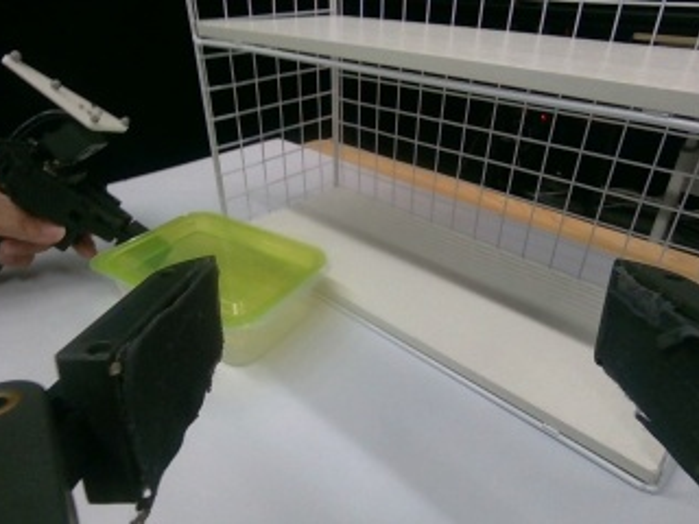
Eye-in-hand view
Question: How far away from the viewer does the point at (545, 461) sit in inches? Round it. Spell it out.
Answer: Ten inches.

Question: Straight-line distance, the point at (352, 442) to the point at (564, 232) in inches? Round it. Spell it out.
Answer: Thirteen inches.

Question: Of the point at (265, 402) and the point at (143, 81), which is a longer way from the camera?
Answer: The point at (143, 81).

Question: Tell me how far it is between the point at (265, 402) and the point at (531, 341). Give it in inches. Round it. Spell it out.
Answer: Seven inches.

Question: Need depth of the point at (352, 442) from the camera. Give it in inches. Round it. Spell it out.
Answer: Eleven inches.

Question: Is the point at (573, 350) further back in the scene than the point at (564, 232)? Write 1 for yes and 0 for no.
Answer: 0

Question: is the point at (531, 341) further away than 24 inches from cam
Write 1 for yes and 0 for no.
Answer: 0

